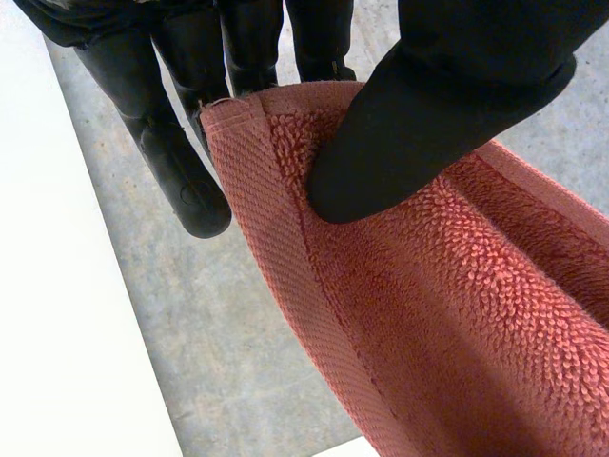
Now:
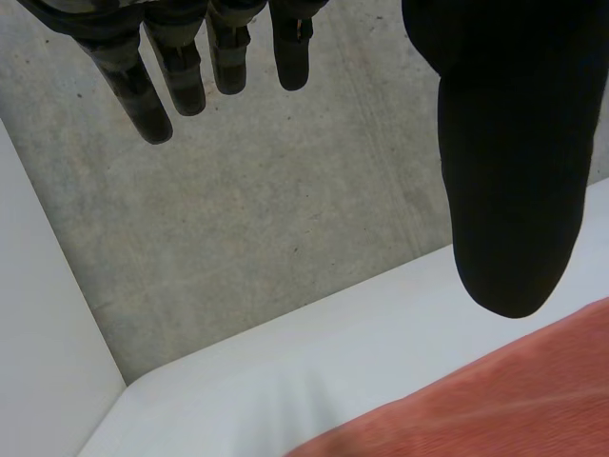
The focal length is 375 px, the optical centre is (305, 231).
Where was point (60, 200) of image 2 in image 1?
[151, 309]
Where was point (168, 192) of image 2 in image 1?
[250, 302]
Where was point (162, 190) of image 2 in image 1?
[244, 300]
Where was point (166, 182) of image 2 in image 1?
[248, 291]
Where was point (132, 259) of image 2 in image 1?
[213, 368]
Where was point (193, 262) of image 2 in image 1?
[272, 373]
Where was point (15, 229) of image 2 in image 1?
[113, 345]
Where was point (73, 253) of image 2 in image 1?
[159, 361]
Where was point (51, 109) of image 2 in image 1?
[150, 225]
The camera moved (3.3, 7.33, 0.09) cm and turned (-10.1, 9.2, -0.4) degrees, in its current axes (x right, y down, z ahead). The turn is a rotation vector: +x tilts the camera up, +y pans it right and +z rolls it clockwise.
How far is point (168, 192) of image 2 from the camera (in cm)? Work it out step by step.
Same point in image 1: (250, 302)
Lens distortion: small
Without the rotation = (250, 302) rotated by (10.1, -9.2, 0.4) degrees = (188, 236)
Shift in y = 236 - 192 = 44 px
Pixels from centre = 236 - 231 = 5 px
Depth = (focal length × move down - pixels from centre × move ahead) / shift = (375 × 7.33 - 5 × 0.09) / 44 = (2748.75 - 0.45) / 44 = 2748.3 / 44 = 62.5 cm
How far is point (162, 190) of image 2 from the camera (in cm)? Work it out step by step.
Same point in image 1: (244, 300)
Lens distortion: small
Without the rotation = (244, 300) rotated by (10.1, -9.2, 0.4) degrees = (181, 234)
Shift in y = 234 - 190 = 44 px
Pixels from centre = 234 - 231 = 3 px
Depth = (focal length × move down - pixels from centre × move ahead) / shift = (375 × 7.33 - 3 × 0.09) / 44 = (2748.75 - 0.27) / 44 = 2748.48 / 44 = 62.5 cm
